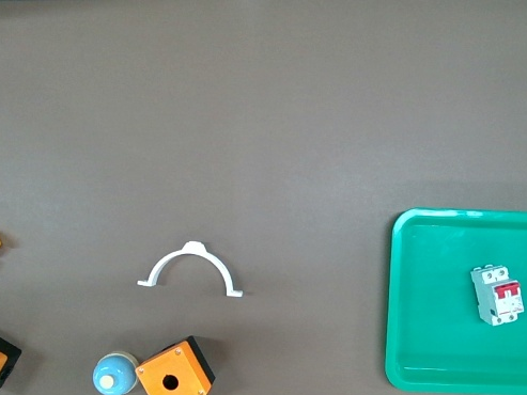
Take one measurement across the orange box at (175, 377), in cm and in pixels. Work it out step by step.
Real size ≈ 8.7 cm
Endpoints: (147, 392), (205, 362)
Size in the image = sqrt((205 - 147)^2 + (392 - 362)^2) = 65 px
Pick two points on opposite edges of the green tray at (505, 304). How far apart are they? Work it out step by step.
Real size ≈ 26.2 cm
Endpoints: (502, 394), (509, 212)
Size in the image = sqrt((509 - 502)^2 + (394 - 212)^2) = 182 px
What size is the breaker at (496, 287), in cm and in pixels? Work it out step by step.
Real size ≈ 8.0 cm
Endpoints: (492, 265), (504, 322)
Size in the image = sqrt((504 - 492)^2 + (322 - 265)^2) = 58 px
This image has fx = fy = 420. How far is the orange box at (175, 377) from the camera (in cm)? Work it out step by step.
Distance = focal length * real size / size in the image = 420 * 8.7 / 65 = 56.2 cm
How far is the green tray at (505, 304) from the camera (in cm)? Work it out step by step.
Distance = focal length * real size / size in the image = 420 * 26.2 / 182 = 60.5 cm
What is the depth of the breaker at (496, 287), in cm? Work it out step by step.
Distance = focal length * real size / size in the image = 420 * 8.0 / 58 = 57.9 cm
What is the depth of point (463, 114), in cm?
59.2
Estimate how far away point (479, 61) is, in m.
0.586
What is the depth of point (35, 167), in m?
0.604
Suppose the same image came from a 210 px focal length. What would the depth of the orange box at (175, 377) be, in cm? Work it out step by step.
Distance = focal length * real size / size in the image = 210 * 8.7 / 65 = 28.1 cm
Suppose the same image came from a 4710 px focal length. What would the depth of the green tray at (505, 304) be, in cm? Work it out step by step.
Distance = focal length * real size / size in the image = 4710 * 26.2 / 182 = 678.0 cm
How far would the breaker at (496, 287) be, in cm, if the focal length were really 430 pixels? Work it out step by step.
Distance = focal length * real size / size in the image = 430 * 8.0 / 58 = 59.3 cm
